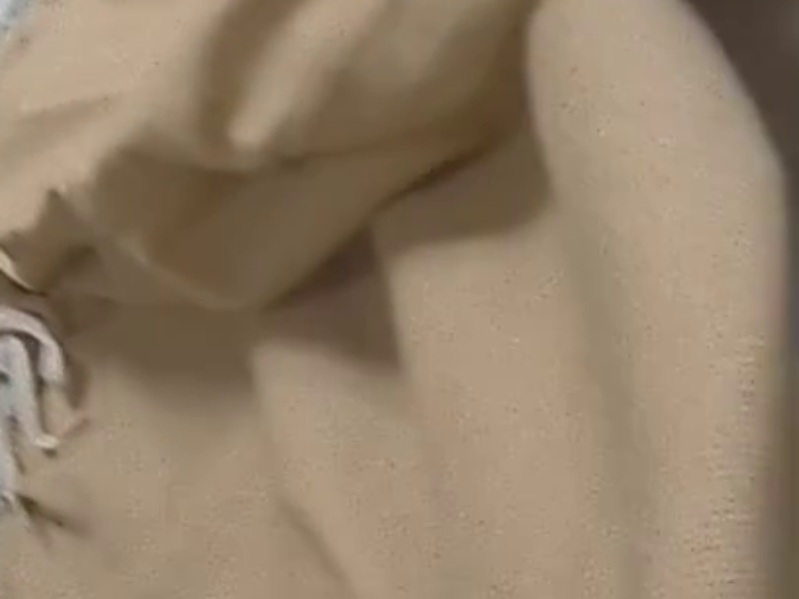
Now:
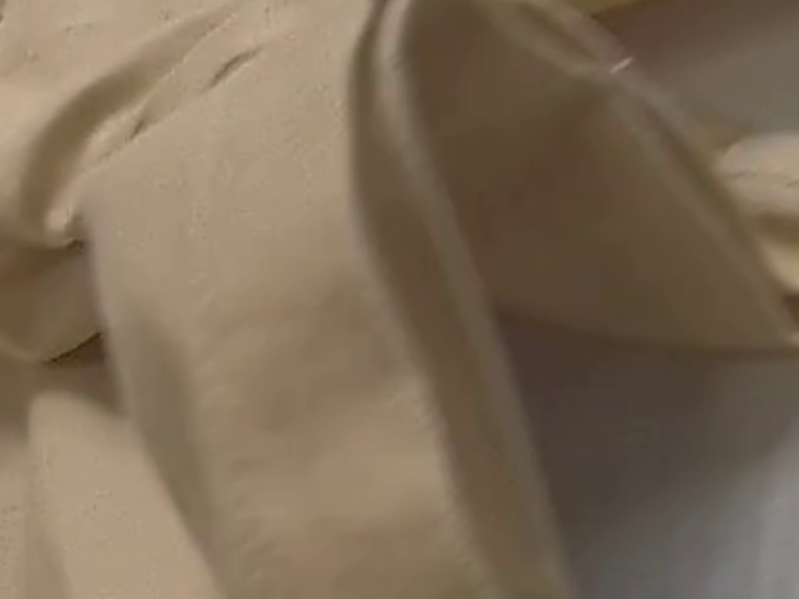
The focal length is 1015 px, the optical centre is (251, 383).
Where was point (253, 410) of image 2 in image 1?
moved
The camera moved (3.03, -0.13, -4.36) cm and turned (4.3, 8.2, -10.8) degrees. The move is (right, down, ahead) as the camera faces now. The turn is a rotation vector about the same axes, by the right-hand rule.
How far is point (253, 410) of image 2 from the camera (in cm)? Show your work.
Match in image 1: it moved, so can't triangulate
Estimated depth ≈ 9.8 cm
